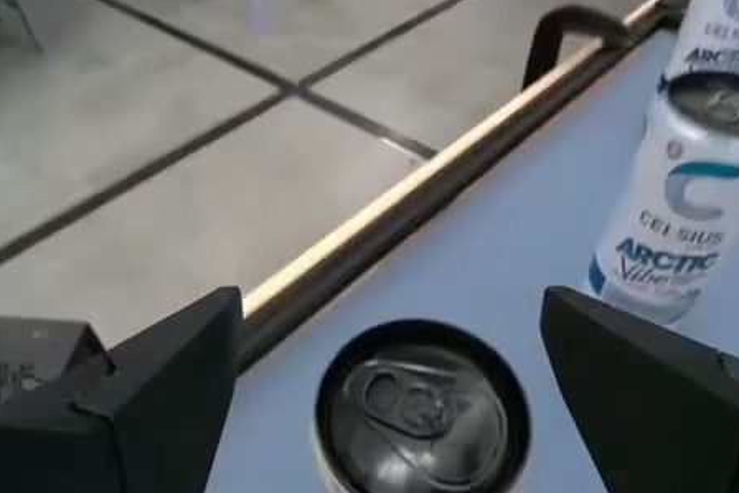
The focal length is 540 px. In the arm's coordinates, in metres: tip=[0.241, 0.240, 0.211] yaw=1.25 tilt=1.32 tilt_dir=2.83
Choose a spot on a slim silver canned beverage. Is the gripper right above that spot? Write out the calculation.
Slim silver canned beverage: pixel (721, 140)
Going straight down, the gripper lands at: (393, 441)
Offset right in the image ~ 0.147 m
Offset up in the image ~ 0.122 m
Image right, in the arm's axes = (cos(yaw), sin(yaw)) = (cos(1.25), sin(1.25)) = (0.315, 0.949)
Image up, in the arm's axes = (-sin(yaw), cos(yaw)) = (-0.949, 0.315)
Move = offset right * image right + offset up * image up = 0.147 * (0.315, 0.949) + 0.122 * (-0.949, 0.315) = (-0.069, 0.178) m
Target = tip + move = (0.241, 0.240) + (-0.069, 0.178) = (0.172, 0.418) m
Length of the move = sqrt((-0.069)**2 + 0.178**2) = 0.191 m
Lined up (within 0.02 m)? 0.191 >= 0.02, so no
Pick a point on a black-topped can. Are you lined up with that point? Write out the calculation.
Black-topped can: pixel (421, 417)
Going straight down, the gripper lands at: (393, 441)
Offset right in the image ~ 0.008 m
Offset up in the image ~ 0.007 m
Image right, in the arm's axes = (cos(yaw), sin(yaw)) = (cos(1.25), sin(1.25)) = (0.315, 0.949)
Image up, in the arm's axes = (-sin(yaw), cos(yaw)) = (-0.949, 0.315)
Move = offset right * image right + offset up * image up = 0.008 * (0.315, 0.949) + 0.007 * (-0.949, 0.315) = (-0.004, 0.010) m
Target = tip + move = (0.241, 0.240) + (-0.004, 0.010) = (0.237, 0.250) m
Length of the move = sqrt((-0.004)**2 + 0.010**2) = 0.011 m
Lined up (within 0.02 m)? 0.011 < 0.02, so yes
